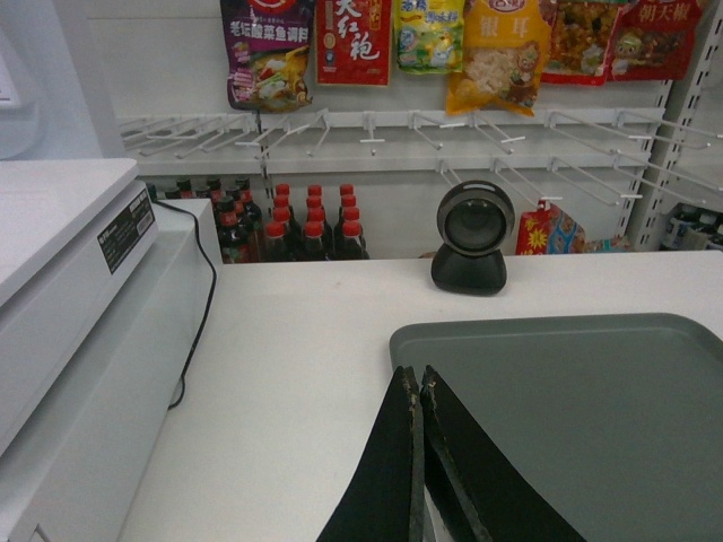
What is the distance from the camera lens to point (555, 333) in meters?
0.499

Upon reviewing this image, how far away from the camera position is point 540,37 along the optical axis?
857 millimetres

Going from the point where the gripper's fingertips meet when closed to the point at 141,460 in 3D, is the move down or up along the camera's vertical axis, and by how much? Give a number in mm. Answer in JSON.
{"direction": "down", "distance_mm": 110}

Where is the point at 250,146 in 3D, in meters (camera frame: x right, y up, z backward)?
(-0.251, 0.285, -0.963)

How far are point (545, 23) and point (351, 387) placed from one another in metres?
0.789

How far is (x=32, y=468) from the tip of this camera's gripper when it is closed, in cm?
23.6

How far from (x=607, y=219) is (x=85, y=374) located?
1143 mm

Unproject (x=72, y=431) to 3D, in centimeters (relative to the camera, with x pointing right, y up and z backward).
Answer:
(-16.5, -8.4, -25.6)

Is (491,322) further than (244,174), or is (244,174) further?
(244,174)

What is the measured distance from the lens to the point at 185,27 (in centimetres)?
84.8

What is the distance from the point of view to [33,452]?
0.792ft

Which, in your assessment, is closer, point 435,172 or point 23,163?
point 23,163

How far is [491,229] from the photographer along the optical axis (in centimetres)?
54.2

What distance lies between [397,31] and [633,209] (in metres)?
0.721

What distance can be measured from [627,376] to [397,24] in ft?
2.372

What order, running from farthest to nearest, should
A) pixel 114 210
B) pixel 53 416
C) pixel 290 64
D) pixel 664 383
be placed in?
pixel 290 64 > pixel 664 383 > pixel 114 210 > pixel 53 416

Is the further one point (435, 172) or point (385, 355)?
point (435, 172)

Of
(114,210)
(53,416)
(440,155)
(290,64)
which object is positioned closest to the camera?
(53,416)

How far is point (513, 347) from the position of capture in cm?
48.1

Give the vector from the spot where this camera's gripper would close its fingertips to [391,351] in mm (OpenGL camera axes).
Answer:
(12, -48, -362)

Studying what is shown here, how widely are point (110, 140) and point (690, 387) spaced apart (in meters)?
0.637

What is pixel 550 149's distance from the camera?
1011mm

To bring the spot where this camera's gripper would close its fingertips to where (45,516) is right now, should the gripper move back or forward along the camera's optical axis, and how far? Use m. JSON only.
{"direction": "forward", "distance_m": 0.130}

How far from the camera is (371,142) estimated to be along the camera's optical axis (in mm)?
979

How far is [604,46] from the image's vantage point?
2.934 ft

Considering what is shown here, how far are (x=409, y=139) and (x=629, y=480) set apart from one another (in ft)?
2.578

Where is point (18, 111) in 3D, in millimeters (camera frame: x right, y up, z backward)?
(-320, 156, -420)
